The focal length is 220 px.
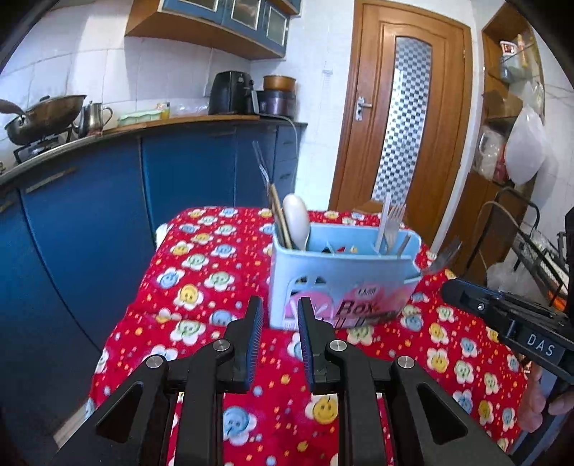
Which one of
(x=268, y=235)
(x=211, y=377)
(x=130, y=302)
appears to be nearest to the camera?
(x=211, y=377)

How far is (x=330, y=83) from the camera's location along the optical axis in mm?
1209

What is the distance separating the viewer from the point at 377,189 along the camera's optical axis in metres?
1.449

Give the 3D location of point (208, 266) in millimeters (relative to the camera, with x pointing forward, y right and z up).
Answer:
(323, -111, -32)

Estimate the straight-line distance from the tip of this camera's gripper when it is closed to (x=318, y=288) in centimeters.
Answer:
9.2

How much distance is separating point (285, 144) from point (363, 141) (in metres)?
0.541

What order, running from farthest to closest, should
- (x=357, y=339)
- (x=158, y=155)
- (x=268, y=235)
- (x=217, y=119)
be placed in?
(x=217, y=119) > (x=158, y=155) > (x=268, y=235) > (x=357, y=339)

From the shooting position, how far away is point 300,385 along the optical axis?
0.188 m

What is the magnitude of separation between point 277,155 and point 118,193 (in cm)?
97.6

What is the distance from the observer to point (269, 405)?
167 mm

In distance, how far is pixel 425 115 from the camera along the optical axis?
41.08 inches

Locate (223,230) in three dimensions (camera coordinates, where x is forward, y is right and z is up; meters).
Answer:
(0.422, -0.115, 0.029)

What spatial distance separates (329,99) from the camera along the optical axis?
4.177 feet

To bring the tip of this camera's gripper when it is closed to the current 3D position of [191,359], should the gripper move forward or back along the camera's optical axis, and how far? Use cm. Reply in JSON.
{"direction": "back", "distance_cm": 5.8}

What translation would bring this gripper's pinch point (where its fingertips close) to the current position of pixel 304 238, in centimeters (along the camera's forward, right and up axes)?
(11.4, 2.5, 4.3)

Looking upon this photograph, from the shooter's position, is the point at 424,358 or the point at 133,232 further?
the point at 133,232

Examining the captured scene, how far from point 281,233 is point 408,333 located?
0.213 meters

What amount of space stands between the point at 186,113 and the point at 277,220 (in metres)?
0.992

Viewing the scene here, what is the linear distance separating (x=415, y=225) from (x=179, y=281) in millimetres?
1605

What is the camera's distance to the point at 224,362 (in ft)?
0.238

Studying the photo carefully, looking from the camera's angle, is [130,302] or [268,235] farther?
[130,302]

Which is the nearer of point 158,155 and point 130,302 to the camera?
point 158,155

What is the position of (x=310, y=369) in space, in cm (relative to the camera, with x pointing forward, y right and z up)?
(7.1, 1.0, -4.5)

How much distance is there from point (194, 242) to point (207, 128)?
54.7 centimetres

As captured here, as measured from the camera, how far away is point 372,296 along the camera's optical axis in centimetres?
23.0

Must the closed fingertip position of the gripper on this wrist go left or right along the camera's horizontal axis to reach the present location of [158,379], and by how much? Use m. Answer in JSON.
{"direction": "left", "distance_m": 0.041}

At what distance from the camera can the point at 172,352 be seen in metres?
0.197
